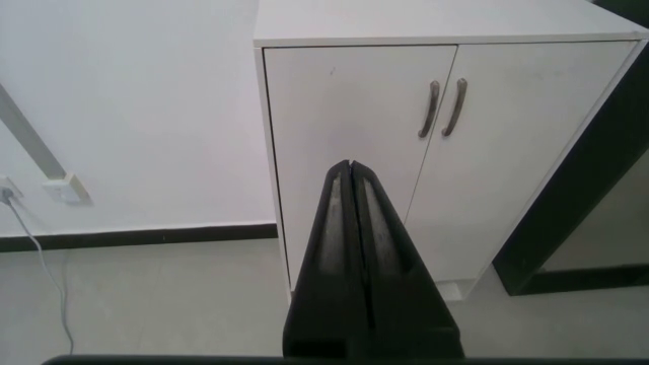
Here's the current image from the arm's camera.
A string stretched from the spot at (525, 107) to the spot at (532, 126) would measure 4.6 cm.
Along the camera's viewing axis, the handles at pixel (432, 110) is 47.7 cm out.
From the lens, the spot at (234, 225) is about 106.0 cm away.
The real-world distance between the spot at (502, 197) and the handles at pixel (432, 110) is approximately 29.2 cm.
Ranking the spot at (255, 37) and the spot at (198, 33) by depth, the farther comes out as the spot at (198, 33).
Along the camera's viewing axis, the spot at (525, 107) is 50.1 cm out.
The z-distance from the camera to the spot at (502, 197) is 65.1 cm.
